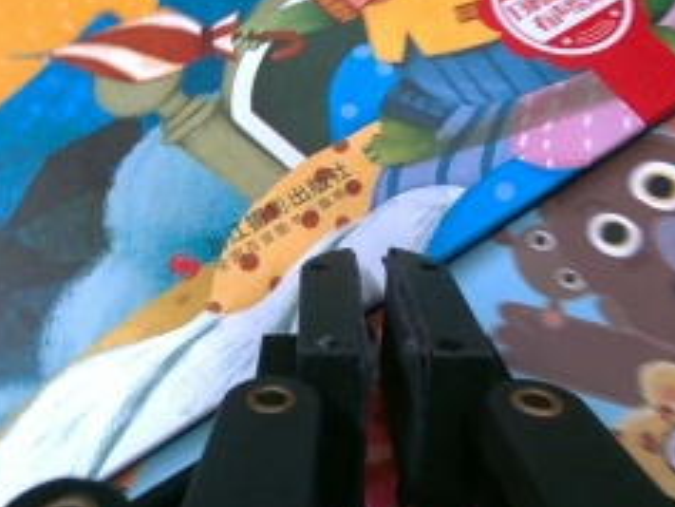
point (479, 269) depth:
11.7 cm
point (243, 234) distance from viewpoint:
10.4 cm
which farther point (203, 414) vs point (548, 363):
Point (548, 363)
